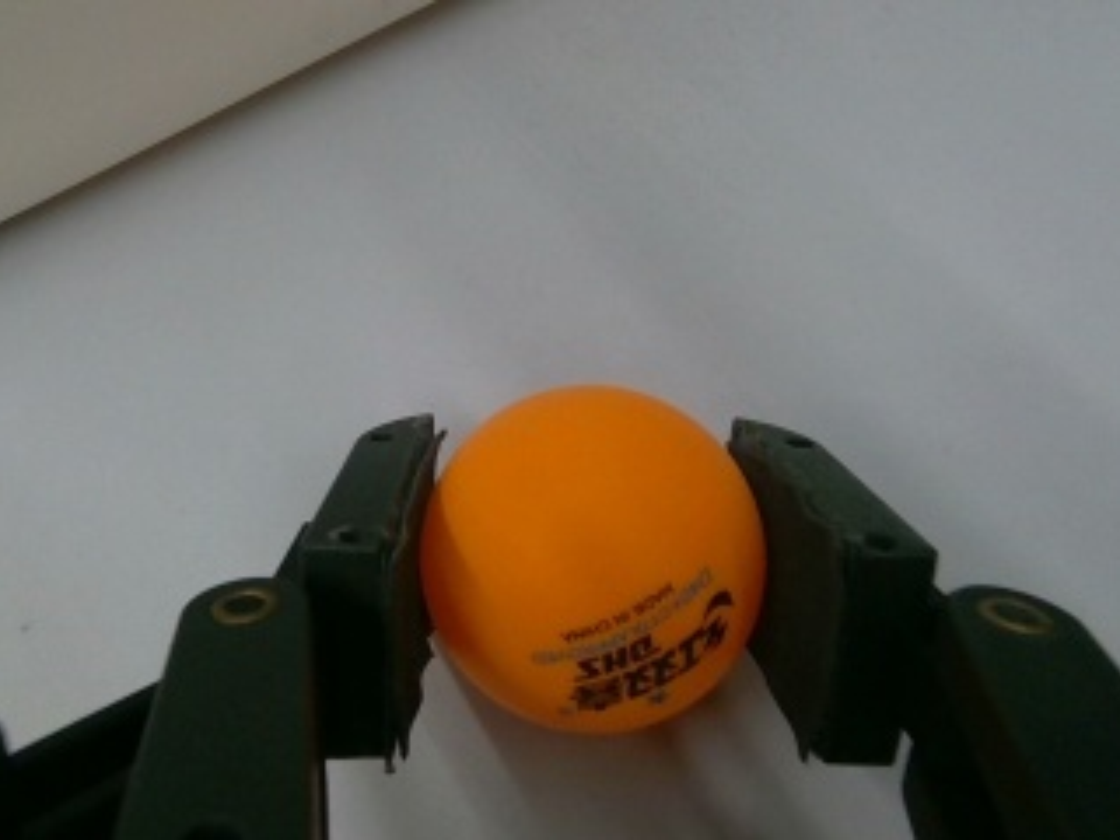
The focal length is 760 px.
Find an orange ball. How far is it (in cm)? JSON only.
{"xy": [593, 544], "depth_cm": 6.1}
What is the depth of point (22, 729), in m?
0.105
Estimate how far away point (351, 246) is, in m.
0.138
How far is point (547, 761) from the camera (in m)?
0.100
